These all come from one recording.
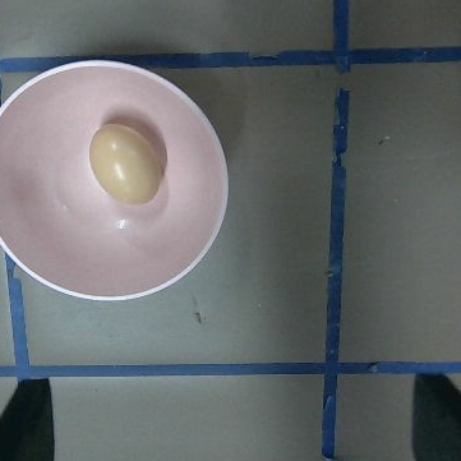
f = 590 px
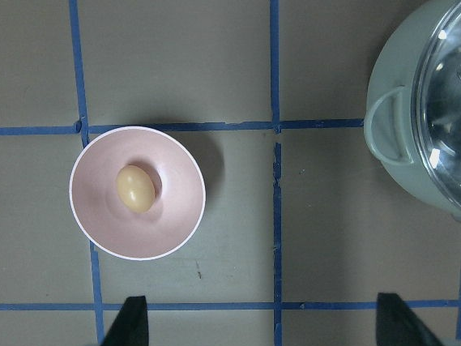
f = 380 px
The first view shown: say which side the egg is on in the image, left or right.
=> Left
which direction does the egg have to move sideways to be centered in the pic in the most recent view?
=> Right
